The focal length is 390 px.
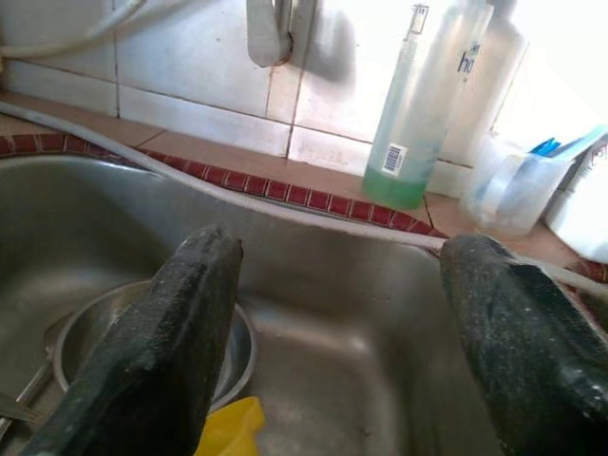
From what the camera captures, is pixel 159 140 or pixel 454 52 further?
pixel 159 140

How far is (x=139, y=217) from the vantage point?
1.232 feet

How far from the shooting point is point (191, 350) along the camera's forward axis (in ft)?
0.20

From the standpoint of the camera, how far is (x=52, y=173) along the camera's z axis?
34.7 centimetres

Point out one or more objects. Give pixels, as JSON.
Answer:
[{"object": "bowl", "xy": [104, 326]}]

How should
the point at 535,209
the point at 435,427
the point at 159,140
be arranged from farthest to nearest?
the point at 159,140 > the point at 535,209 > the point at 435,427

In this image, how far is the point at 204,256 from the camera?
0.08 metres

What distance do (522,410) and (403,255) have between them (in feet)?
0.86

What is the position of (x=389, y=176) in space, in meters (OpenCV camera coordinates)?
(0.079, -0.043, 0.347)

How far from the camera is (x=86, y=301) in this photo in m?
0.39

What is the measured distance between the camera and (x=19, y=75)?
1.345 ft

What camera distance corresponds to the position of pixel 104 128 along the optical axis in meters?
0.39

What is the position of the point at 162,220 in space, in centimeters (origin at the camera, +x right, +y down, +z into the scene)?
(-13.8, -0.2, 37.5)

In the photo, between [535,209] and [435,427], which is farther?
[535,209]

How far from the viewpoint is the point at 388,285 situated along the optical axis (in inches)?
13.53

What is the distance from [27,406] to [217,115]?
307mm

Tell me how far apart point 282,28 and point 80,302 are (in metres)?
0.33

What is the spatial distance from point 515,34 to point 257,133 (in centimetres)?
26.0
